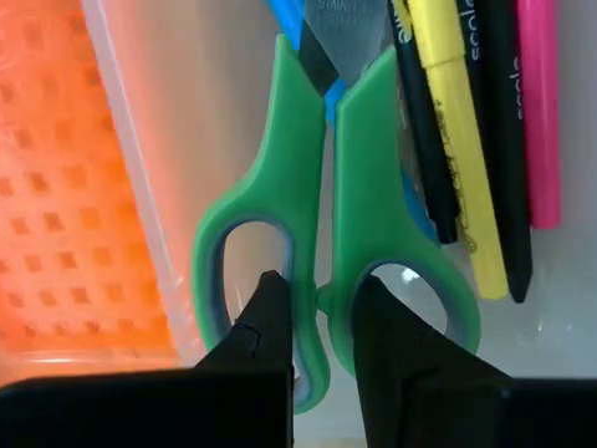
How far does the surface at (547, 214) lie from the point of view of this shot? 12.5 cm
quick q: the pink pen near (537, 112) under 27 cm from the cam? yep
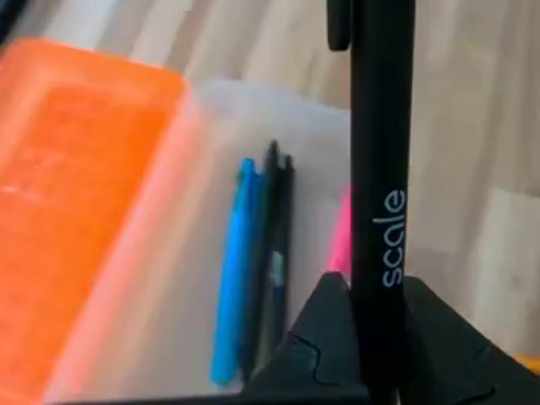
How far does the black pen near (382, 120) lie from the point of view of this shot? 7.9 cm
quick q: the surface at (520, 105) under 20 cm from the cam? nope
